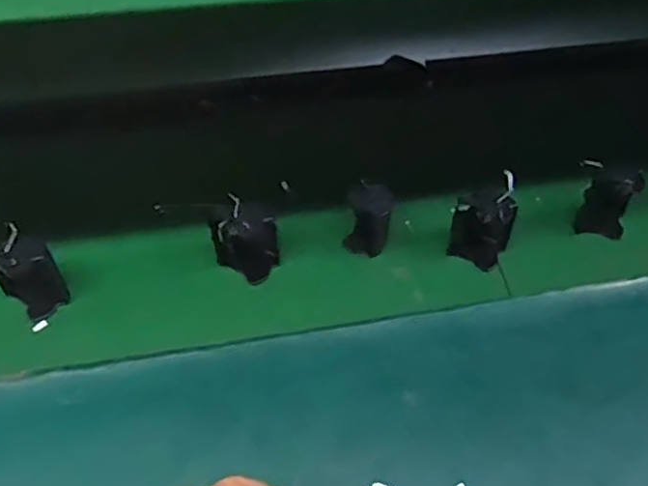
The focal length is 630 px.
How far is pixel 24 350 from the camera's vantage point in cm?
52.5

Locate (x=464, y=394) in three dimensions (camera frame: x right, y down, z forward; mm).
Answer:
(112, 119, 492)

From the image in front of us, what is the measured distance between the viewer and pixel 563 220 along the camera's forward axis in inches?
22.64

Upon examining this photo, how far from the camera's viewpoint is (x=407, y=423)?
475 mm

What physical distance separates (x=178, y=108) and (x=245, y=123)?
0.260 feet

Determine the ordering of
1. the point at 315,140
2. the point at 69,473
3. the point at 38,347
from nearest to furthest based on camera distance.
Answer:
the point at 69,473 < the point at 38,347 < the point at 315,140

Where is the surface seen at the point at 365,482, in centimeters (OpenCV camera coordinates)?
(3.0, 17.1, 45.3)

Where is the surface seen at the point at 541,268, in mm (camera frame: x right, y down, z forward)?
(200, 23, 564)

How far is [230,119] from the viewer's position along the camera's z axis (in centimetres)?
71.3

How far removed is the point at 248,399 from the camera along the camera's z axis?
0.481m

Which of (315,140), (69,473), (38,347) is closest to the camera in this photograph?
(69,473)

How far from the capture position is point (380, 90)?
2.362ft

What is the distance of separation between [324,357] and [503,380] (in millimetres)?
144

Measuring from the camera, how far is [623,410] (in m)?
0.481

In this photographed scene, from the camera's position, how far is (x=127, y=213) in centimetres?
76.1

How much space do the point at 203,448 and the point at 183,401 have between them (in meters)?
0.039

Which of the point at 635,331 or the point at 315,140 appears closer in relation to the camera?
the point at 635,331

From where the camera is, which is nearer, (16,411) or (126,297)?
(16,411)

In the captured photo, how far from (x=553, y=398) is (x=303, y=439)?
199mm

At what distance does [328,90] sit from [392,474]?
0.426 metres

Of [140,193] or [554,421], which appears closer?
[554,421]

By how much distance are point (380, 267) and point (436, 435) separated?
0.161 metres

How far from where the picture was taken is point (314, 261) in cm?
57.2
